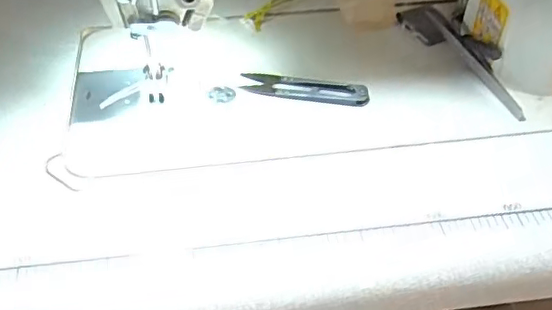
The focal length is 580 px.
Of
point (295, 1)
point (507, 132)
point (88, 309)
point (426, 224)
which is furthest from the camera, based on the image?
point (295, 1)

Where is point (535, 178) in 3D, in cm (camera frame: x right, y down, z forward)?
(17.3, 1.6, 38.5)

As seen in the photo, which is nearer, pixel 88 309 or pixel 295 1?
pixel 88 309

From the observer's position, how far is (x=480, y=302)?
1.125ft

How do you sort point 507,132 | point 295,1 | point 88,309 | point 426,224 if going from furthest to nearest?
point 295,1
point 507,132
point 426,224
point 88,309

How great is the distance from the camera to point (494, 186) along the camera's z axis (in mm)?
378

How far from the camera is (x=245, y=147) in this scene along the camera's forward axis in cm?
40.9

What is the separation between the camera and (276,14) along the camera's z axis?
505mm

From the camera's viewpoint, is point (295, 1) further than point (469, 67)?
Yes

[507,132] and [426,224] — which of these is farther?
[507,132]

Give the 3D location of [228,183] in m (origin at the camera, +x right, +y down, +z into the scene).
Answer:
(-0.032, 0.019, 0.388)

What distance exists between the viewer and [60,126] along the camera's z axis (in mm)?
417

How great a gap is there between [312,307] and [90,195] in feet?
0.516

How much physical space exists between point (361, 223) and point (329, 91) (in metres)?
0.119

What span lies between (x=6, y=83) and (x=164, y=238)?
20.3cm

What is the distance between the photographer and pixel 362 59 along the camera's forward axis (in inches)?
18.41

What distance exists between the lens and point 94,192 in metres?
0.372

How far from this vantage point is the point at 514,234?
1.154ft

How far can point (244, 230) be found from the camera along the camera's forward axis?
0.359 metres

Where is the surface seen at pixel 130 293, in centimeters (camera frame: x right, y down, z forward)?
(-8.3, 7.9, 33.1)

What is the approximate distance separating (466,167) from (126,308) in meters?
0.235

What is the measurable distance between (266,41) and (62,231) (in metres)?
0.232

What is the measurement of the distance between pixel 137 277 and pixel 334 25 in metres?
0.274
